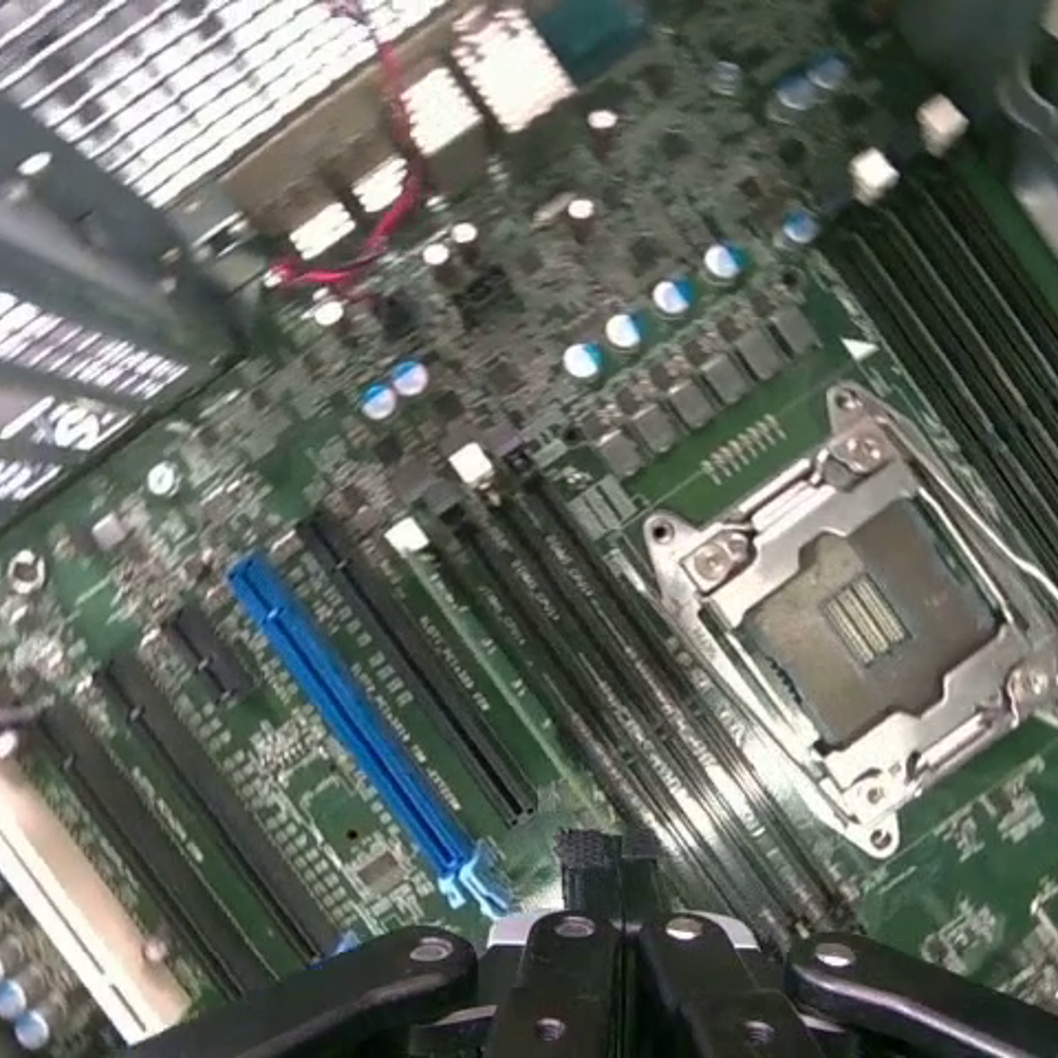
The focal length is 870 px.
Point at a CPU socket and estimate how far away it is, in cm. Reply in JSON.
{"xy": [880, 629], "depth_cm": 21.7}
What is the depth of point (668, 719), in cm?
21.5
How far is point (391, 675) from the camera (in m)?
0.22
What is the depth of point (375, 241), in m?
0.21
